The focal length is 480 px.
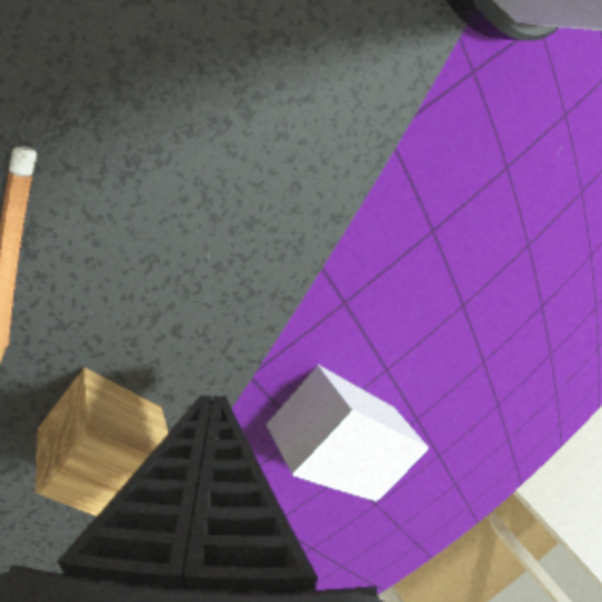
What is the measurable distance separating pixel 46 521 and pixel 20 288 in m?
0.140

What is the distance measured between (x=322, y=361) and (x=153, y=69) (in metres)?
0.154

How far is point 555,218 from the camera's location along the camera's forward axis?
266mm

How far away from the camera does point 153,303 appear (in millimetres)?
187

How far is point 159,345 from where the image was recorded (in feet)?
0.646

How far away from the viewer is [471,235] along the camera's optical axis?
24.1 cm

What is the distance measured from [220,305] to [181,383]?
42 mm

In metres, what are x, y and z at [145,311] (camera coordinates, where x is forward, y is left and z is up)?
(0.187, 0.062, -0.005)

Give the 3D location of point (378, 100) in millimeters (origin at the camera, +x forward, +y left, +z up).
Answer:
(186, -33, 82)

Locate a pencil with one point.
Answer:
(8,248)

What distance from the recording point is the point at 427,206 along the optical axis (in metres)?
0.221

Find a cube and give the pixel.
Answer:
(94,442)

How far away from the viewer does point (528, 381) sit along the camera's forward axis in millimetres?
334

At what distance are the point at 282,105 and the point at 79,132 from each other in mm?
76

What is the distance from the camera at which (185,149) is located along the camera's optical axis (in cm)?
16.5

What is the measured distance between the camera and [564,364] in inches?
13.75

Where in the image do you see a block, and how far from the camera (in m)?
(343, 437), 0.214 m
